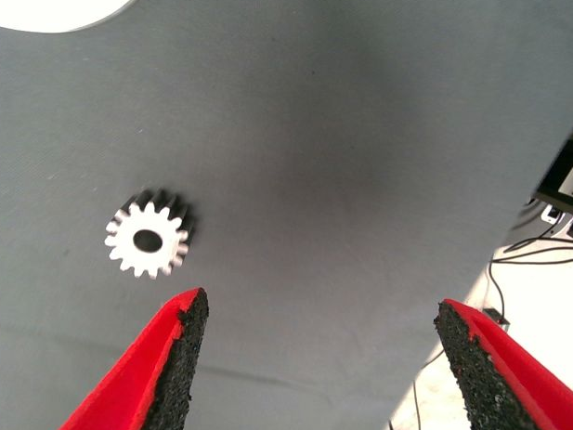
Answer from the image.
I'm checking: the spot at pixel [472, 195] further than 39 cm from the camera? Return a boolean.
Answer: false
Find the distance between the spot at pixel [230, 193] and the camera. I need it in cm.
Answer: 20.5 cm
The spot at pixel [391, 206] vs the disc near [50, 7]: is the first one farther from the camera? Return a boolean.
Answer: true
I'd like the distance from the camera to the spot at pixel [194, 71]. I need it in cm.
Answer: 18.0 cm
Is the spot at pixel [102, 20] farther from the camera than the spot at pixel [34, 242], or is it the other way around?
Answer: the spot at pixel [34, 242]
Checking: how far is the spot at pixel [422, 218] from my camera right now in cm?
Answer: 22.3 cm
